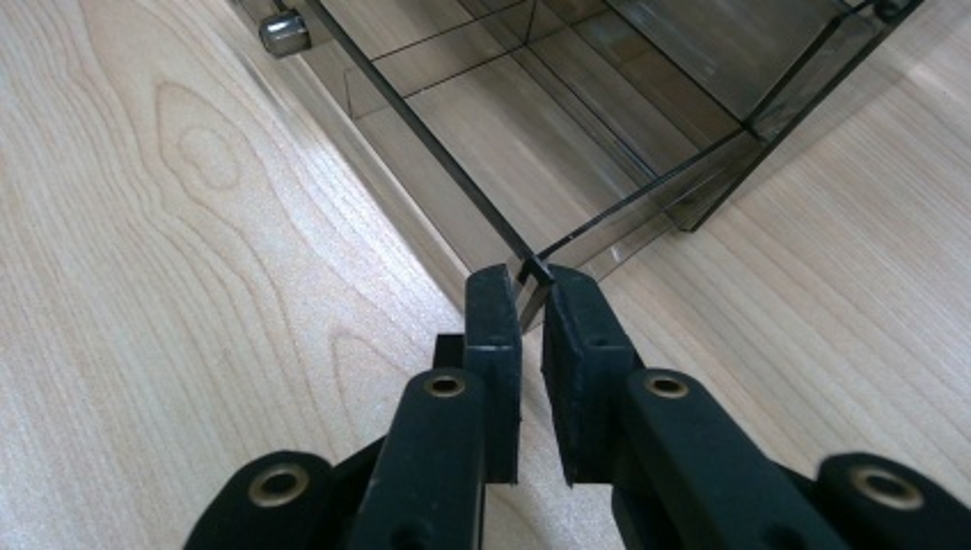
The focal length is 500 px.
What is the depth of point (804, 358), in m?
0.135
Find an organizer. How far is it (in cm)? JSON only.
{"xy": [569, 120], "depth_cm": 16.0}
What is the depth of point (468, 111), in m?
0.157
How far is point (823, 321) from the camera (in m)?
0.140
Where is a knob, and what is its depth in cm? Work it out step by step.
Pixel: (285, 35)
Opposite edges: (264, 41), (305, 27)
Apparent size = sqrt((305 - 264)**2 + (41 - 27)**2) = 43 px
True size ~ 1.1 cm
Depth = focal length * true size / apparent size = 500 * 1.1 / 43 = 12.8 cm
